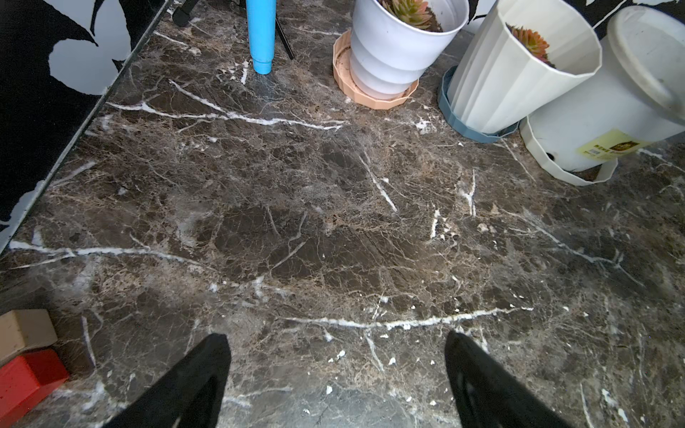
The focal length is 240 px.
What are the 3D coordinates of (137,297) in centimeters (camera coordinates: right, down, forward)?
(-18.7, 7.9, 22.5)

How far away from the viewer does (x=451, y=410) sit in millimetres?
243

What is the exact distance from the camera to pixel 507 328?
283 millimetres

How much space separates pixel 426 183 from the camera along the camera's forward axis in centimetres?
32.7

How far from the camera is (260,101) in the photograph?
0.320 meters

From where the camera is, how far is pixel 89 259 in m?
0.227

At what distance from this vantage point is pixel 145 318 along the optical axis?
22.1cm

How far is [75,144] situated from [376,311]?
1.206 ft

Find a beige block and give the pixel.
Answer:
(26, 332)

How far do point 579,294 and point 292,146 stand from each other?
41.9cm

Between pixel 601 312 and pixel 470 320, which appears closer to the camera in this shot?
pixel 470 320

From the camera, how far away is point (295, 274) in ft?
0.845

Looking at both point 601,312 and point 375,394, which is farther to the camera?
point 601,312

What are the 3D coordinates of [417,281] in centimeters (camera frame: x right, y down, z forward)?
(9.5, 8.1, 28.1)

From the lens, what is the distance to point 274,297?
9.71 inches

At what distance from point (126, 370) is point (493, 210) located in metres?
0.439

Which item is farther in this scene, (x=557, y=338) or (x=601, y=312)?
(x=601, y=312)

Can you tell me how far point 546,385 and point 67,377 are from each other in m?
0.466
